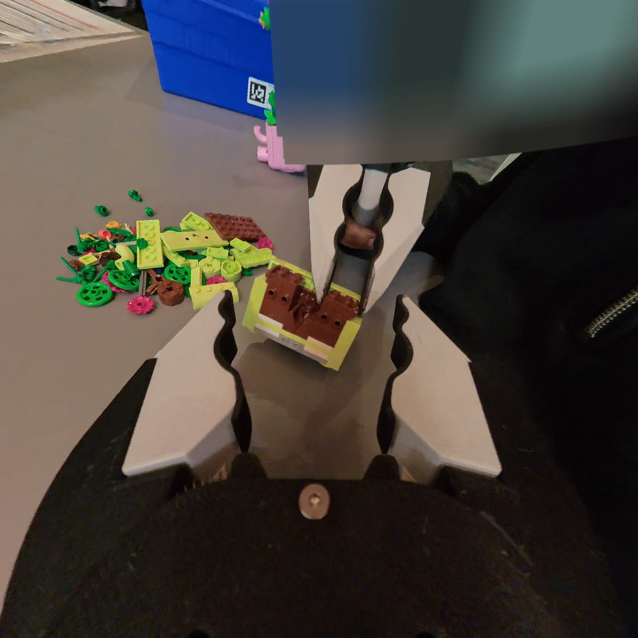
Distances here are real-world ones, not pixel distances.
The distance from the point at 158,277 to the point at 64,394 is 8.7 cm.
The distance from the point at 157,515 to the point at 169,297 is 16.0 cm.
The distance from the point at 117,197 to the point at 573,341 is 36.1 cm.
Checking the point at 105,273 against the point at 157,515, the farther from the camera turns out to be the point at 105,273.
